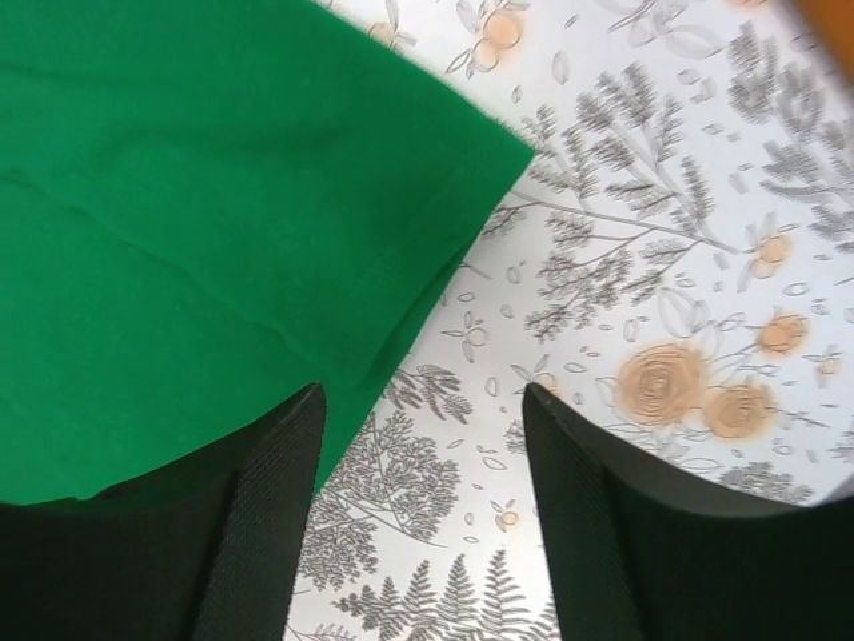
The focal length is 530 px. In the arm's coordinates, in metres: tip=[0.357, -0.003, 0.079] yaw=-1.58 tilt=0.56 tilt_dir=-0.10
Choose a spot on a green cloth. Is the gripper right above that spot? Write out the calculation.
Green cloth: pixel (247, 199)
Going straight down, the gripper lands at: (415, 323)
Offset right in the image ≈ -0.061 m
Offset up in the image ≈ 0.049 m
Image right, in the arm's axes = (cos(yaw), sin(yaw)) = (cos(-1.58), sin(-1.58)) = (-0.009, -1.000)
Image up, in the arm's axes = (-sin(yaw), cos(yaw)) = (1.000, -0.009)
Move = offset right · image right + offset up · image up = -0.061 · (-0.009, -1.000) + 0.049 · (1.000, -0.009) = (0.050, 0.061) m
Target = tip + move = (0.357, -0.003) + (0.050, 0.061) = (0.407, 0.058) m
Length of the move = √(0.050² + 0.061²) = 0.079 m
Lined up (within 0.02 m)? 0.079 ≥ 0.02, so no
